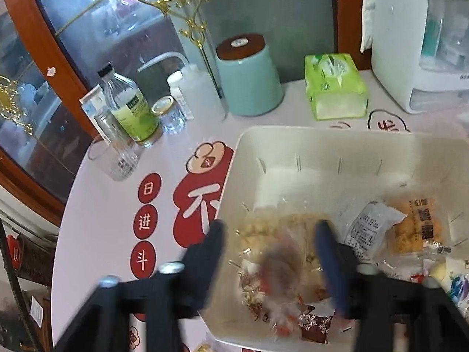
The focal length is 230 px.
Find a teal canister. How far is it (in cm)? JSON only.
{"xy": [248, 76], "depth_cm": 35.6}
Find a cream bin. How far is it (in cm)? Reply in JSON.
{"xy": [342, 144], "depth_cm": 27.6}
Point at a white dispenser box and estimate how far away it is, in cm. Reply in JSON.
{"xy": [430, 37], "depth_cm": 29.2}
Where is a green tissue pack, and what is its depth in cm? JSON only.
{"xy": [336, 87], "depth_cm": 34.0}
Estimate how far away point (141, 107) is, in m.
0.384
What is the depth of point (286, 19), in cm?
39.6
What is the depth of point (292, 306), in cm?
20.4
